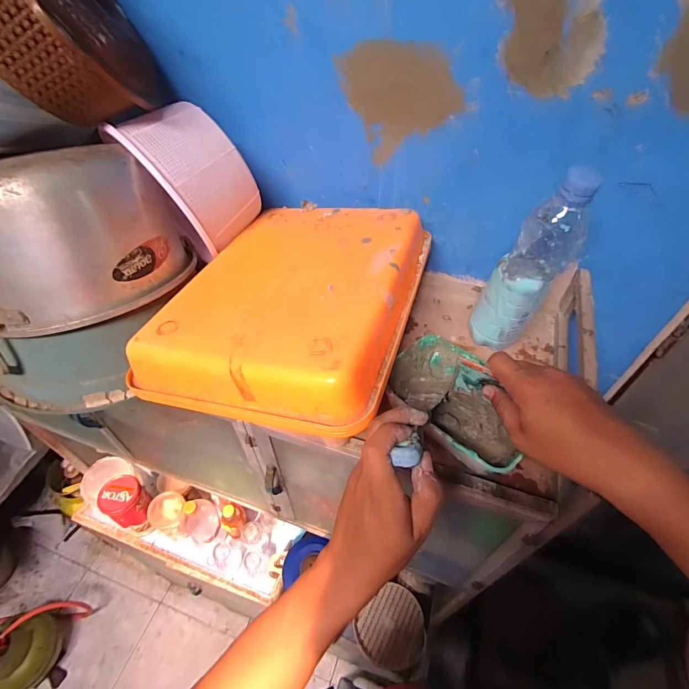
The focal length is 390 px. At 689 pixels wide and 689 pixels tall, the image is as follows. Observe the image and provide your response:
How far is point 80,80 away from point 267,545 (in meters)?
1.04

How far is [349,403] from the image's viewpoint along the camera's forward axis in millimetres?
321

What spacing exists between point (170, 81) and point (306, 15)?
220mm

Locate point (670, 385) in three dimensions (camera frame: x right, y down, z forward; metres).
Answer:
(0.523, 0.065, 0.619)

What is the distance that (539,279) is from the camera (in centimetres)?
42.2

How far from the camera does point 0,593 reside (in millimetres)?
1702

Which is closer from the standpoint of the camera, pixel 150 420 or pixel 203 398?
pixel 203 398

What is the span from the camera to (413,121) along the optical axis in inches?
18.04

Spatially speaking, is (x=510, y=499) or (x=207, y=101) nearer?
(x=510, y=499)

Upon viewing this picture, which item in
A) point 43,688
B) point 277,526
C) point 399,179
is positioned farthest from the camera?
point 43,688

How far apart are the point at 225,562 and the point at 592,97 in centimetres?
116.7

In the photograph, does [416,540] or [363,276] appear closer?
[416,540]

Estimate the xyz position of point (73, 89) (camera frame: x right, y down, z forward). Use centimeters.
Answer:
(-26.3, -24.8, 37.5)

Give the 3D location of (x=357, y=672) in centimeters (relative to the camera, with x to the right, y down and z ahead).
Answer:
(5.0, 126.5, 148.8)

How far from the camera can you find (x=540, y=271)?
1.377ft

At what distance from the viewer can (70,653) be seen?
1569 millimetres

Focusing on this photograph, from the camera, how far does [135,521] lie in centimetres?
101.0

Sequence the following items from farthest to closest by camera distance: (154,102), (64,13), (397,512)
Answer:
(154,102) → (64,13) → (397,512)

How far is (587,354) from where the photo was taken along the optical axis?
1.358 ft

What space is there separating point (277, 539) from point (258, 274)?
0.88 metres

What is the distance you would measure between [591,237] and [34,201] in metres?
0.60

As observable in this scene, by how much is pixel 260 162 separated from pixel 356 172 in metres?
0.15

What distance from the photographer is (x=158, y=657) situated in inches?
63.01
